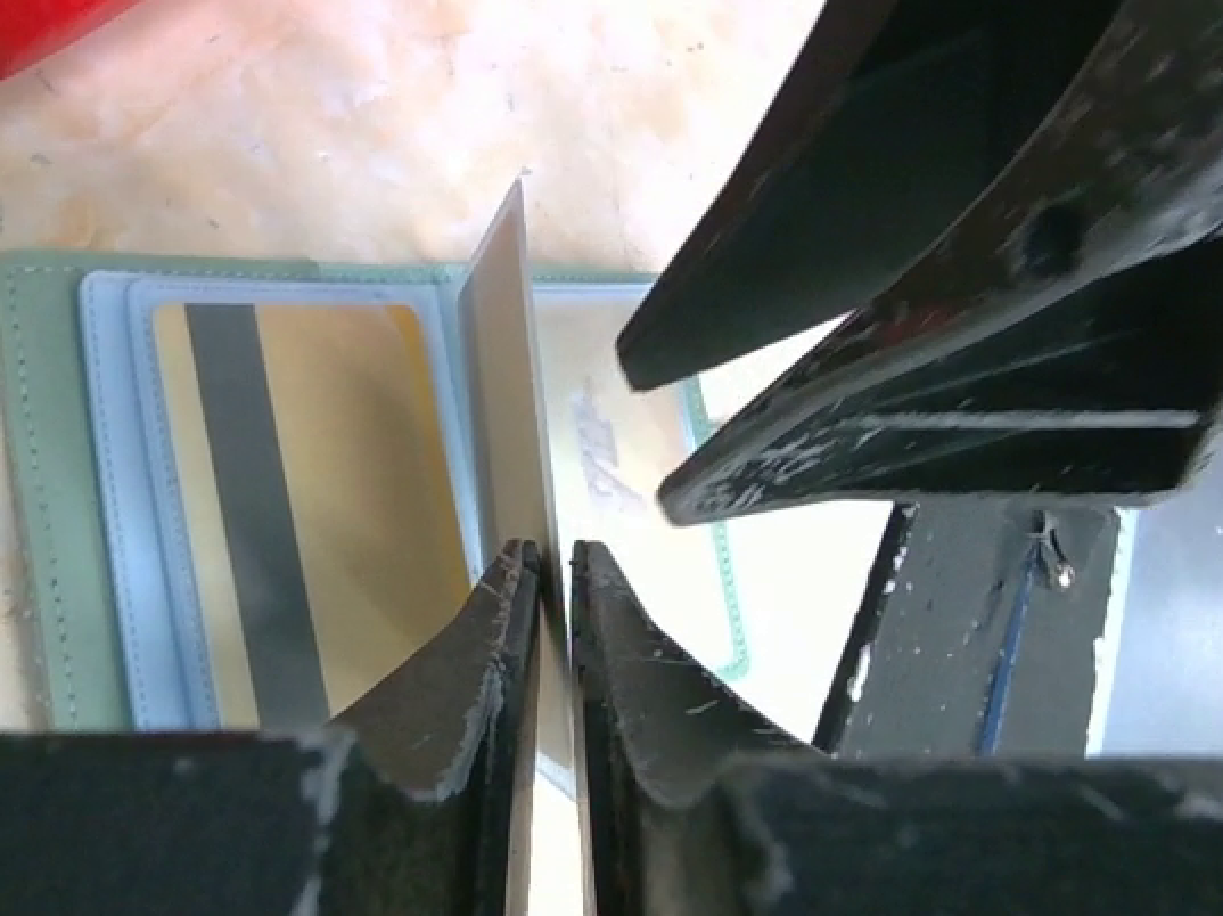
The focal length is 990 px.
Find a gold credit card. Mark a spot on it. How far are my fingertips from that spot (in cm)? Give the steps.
Where the fingertips would meet: pixel (553, 565), depth ≈ 14.9 cm
Gold credit card: pixel (306, 431), depth ≈ 18.2 cm
Forward = object depth − fingertip depth = 18.2 − 14.9 = 3.3 cm
Right of the fingertips ≈ -4.6 cm
Down from the fingertips ≈ -2.0 cm
Total distance = √(forward² + right² + down²) = √(3.3² + (-4.6)² + (-2.0)²) = 6.0 cm
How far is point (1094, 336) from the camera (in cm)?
13.8
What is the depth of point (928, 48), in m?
0.136
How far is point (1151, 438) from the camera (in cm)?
14.6
